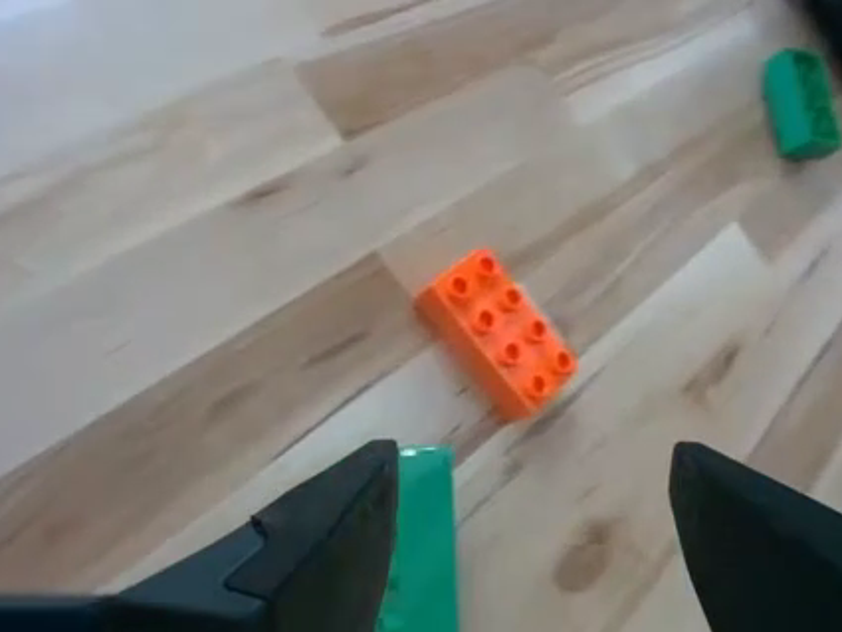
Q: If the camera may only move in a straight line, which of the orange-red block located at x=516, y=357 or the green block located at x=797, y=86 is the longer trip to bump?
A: the green block
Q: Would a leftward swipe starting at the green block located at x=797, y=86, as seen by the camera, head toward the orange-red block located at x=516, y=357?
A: yes
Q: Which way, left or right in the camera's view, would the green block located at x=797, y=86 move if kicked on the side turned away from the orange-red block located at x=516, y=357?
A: left
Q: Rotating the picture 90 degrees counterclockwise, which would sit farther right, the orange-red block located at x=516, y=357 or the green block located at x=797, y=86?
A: the orange-red block
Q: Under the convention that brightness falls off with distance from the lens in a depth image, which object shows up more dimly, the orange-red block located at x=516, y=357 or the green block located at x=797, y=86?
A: the green block
